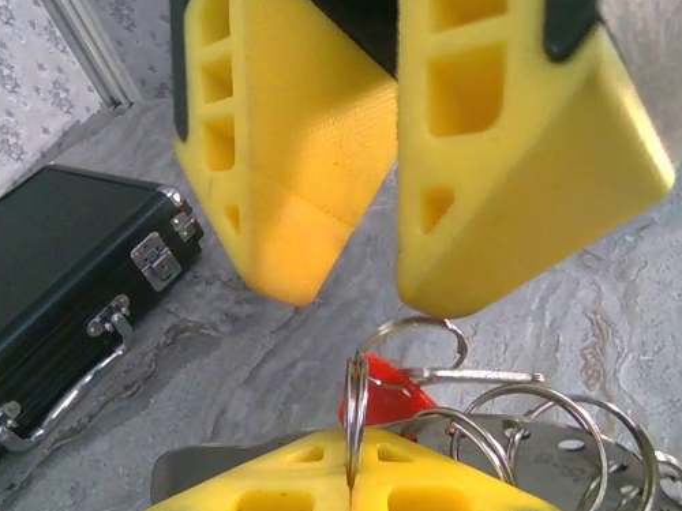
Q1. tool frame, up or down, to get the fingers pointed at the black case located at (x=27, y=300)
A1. down

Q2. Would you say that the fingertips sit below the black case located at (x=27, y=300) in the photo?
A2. yes

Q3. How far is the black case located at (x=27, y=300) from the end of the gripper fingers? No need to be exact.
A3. roughly 33 centimetres

